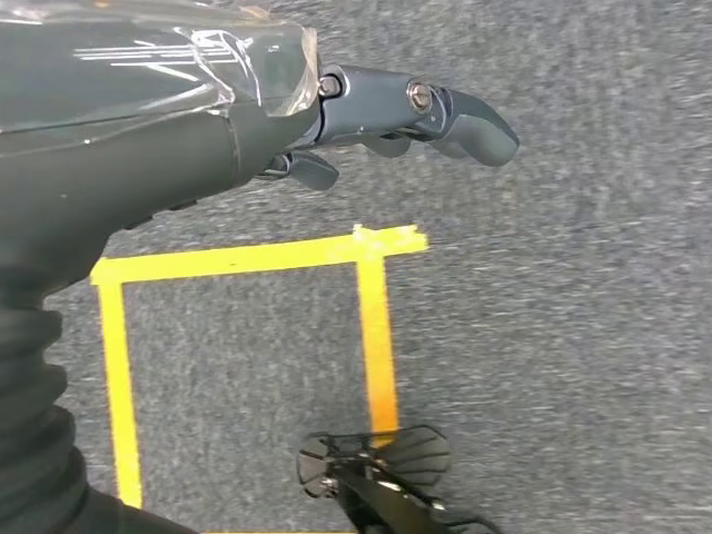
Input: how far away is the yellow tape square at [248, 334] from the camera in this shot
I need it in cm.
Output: 58.9 cm
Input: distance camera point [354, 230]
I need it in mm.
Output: 576 mm
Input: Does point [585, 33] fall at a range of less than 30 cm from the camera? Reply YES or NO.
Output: NO
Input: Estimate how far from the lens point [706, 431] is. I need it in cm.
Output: 52.9 cm
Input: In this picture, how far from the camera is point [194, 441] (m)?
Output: 0.595 m
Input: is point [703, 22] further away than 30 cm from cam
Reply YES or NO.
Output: YES
